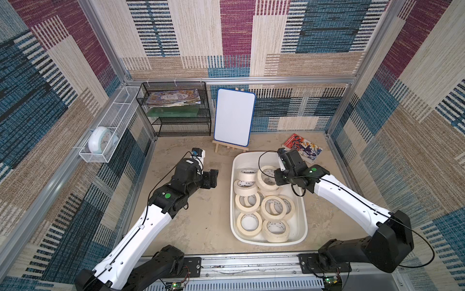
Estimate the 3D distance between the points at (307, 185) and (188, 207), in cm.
39.1
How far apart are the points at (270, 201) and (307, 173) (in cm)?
34.3
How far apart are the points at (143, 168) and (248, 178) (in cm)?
67.9
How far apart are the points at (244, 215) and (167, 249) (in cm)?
35.2
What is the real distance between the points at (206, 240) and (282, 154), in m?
0.511
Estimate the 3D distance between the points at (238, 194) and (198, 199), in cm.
22.3
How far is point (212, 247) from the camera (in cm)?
79.9
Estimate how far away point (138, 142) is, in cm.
109.3
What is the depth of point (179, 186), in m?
0.542
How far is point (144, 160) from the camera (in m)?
1.166
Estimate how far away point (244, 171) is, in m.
0.968
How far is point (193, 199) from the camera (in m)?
0.936
